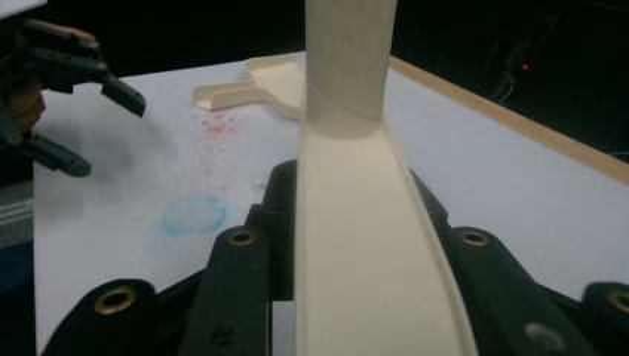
**How much farther off is point column 503, row 160 than point column 380, row 300?**
28.8 centimetres.

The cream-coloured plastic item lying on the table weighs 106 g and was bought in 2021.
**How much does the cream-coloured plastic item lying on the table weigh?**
106 g

**Is it the case that point column 355, row 131 is closer to the camera than point column 64, row 149?**
Yep.

**What's the depth of the spot at column 356, row 223 in this frame?**
7.6 centimetres.

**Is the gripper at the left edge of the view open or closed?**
Its fingers are open, with a gap between them.

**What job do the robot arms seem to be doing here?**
Apparently cleaning up bits on a table

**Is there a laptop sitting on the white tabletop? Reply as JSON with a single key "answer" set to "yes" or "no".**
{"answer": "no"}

